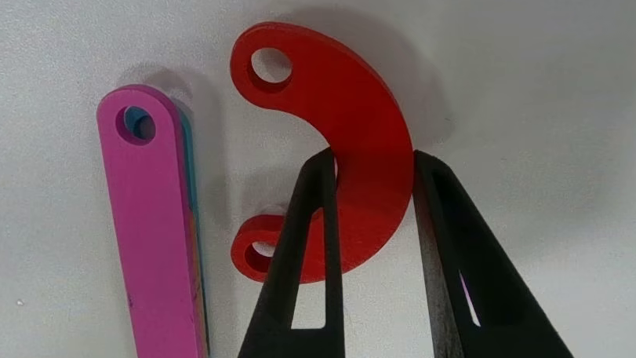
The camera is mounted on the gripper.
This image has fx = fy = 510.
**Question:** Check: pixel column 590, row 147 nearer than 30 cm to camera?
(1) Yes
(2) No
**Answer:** 1

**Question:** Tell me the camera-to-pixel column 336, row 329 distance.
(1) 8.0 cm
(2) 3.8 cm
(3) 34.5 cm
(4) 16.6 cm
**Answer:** 1

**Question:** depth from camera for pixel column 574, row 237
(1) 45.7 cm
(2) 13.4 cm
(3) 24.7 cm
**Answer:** 2

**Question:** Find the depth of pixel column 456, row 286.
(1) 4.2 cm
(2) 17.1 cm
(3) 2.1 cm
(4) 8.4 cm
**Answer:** 4

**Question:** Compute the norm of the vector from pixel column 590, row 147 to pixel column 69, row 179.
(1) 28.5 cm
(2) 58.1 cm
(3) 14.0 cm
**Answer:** 3

